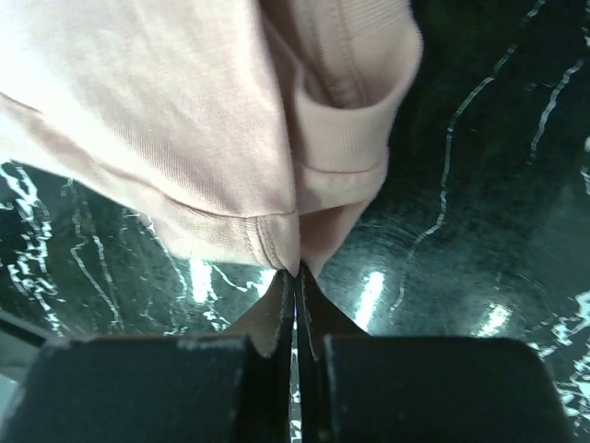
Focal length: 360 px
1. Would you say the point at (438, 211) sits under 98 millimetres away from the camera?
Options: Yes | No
No
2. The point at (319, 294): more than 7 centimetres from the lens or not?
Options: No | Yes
Yes
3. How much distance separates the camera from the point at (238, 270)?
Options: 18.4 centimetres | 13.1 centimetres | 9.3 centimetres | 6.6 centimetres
18.4 centimetres
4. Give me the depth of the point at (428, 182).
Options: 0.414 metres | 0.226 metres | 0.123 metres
0.123 metres
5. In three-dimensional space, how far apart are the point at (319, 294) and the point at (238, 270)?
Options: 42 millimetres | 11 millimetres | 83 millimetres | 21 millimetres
83 millimetres
